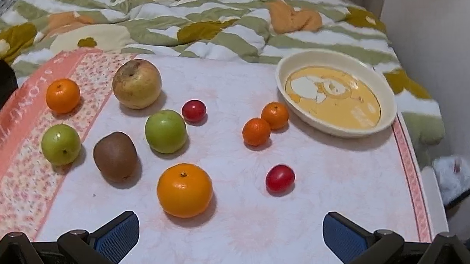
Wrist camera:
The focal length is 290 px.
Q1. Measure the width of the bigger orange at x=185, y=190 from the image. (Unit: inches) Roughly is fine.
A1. 2 in.

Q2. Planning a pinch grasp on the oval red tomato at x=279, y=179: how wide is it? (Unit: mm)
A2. 36 mm.

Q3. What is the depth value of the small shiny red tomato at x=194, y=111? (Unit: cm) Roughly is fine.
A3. 38 cm.

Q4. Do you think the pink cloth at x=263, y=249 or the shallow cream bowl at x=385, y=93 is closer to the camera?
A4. The pink cloth.

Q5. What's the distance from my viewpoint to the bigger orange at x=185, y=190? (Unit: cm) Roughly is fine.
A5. 28 cm.

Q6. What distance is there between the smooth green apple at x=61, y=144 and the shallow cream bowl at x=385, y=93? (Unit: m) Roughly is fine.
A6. 0.49 m.

